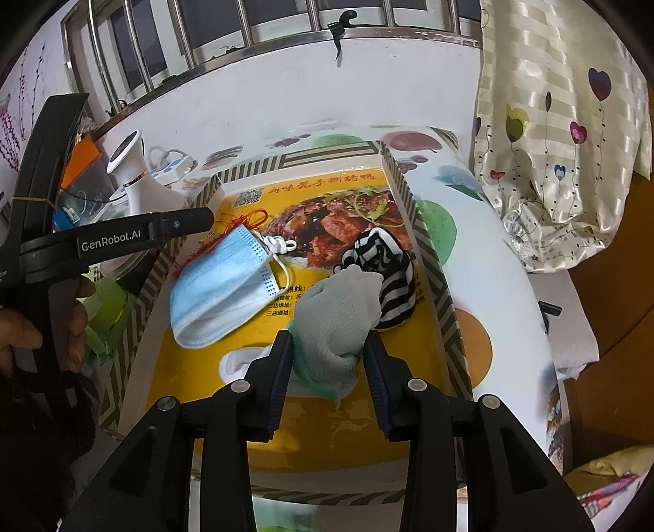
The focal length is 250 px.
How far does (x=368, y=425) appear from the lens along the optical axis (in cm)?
11.6

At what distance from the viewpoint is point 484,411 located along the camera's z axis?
0.193 feet

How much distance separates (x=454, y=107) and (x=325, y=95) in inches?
10.66

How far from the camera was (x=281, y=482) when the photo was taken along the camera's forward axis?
0.331 ft

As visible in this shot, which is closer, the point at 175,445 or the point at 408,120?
the point at 175,445

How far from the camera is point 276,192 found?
0.937 ft

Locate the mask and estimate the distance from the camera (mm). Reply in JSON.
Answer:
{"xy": [221, 291], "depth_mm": 155}

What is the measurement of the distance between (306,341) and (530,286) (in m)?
0.191

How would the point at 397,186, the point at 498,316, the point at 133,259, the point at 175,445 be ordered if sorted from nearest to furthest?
the point at 175,445 < the point at 498,316 < the point at 133,259 < the point at 397,186

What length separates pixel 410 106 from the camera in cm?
40.8

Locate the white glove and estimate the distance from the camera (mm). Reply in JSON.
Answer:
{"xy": [335, 315], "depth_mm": 106}

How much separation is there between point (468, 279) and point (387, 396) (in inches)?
5.19

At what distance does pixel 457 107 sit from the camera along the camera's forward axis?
1.271ft

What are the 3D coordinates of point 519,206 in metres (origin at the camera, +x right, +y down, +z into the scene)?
(0.460, -0.160, 0.449)

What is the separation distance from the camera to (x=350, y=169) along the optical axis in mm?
292

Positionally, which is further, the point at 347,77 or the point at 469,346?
the point at 347,77

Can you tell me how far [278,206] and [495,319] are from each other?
23.1cm

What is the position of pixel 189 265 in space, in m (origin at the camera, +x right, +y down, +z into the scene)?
(-0.105, -0.007, 0.175)

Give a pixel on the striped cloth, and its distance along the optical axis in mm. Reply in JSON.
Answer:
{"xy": [393, 270], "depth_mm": 140}

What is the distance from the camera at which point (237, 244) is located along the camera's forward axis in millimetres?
162
